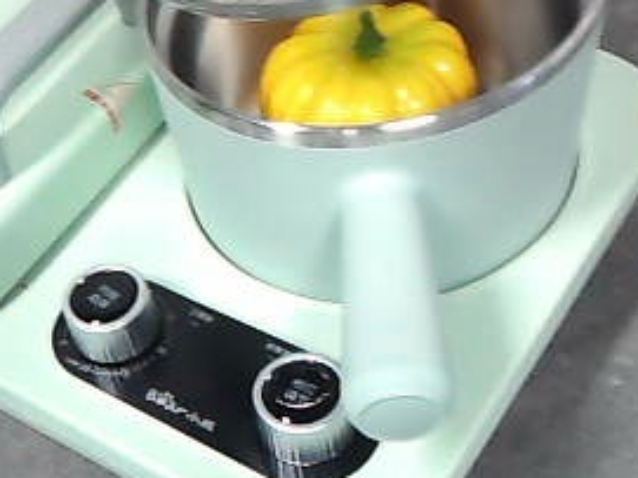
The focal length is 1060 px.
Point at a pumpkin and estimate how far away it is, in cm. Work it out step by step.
Pixel: (387, 60)
Endpoints: (259, 78), (467, 52)
Apparent size = √((467 - 259)² + (78 - 52)²) = 210 px
True size ≈ 7.7 cm
Distance from the camera = focal length · true size / apparent size = 1060 · 7.7 / 210 = 38.9 cm
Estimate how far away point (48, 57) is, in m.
0.417
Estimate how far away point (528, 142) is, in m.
0.345
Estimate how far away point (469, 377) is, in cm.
36.3
